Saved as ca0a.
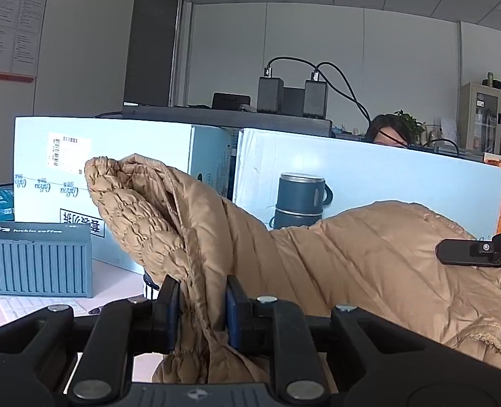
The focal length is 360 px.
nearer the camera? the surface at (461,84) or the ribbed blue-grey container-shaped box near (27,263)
The ribbed blue-grey container-shaped box near (27,263) is the nearer one.
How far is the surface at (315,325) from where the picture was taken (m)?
The surface at (315,325) sits about 0.10 m away.
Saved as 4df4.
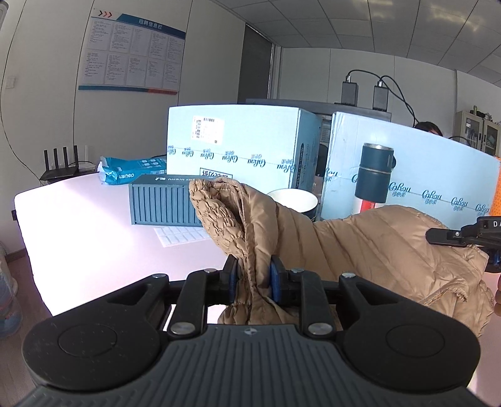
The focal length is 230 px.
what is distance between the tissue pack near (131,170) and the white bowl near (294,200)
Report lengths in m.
Close to 0.62 m.
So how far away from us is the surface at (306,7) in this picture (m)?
I'd say 2.14 m.
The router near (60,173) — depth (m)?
It's 1.19 m away.
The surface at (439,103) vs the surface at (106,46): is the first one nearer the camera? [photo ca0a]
No
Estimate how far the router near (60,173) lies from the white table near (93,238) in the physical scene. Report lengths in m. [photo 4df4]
Straight line: 1.29 m.
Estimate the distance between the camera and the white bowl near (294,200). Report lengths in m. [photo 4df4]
The white bowl near (294,200) sits about 0.51 m away.
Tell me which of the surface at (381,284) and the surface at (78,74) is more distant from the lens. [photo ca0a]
I think the surface at (78,74).
